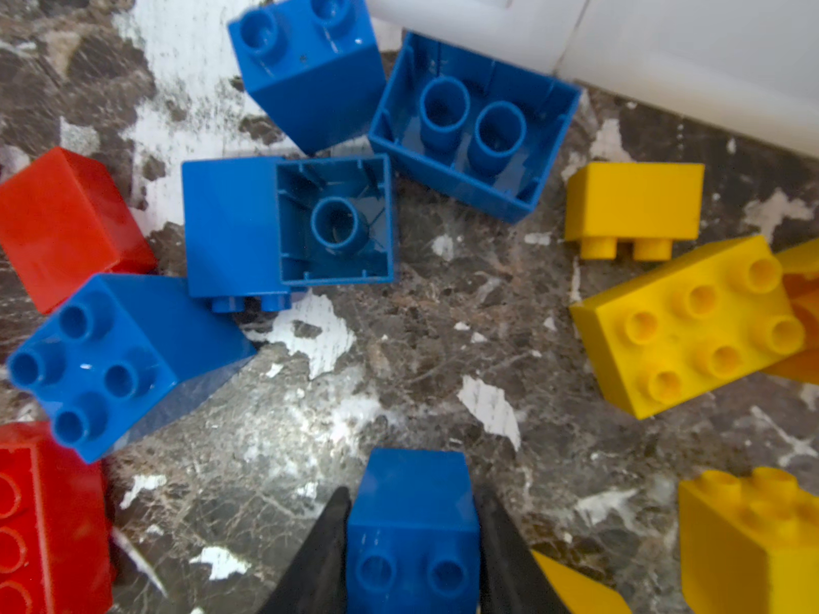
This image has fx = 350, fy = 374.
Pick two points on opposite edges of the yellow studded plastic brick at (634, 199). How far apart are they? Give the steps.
True size ~ 2.9 cm
Edges: (633, 254), (635, 162)
Size in pixels = sqrt((635 - 633)**2 + (254 - 162)**2) = 92 px
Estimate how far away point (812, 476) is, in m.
0.114
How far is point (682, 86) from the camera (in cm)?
7.8
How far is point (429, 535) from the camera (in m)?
0.076
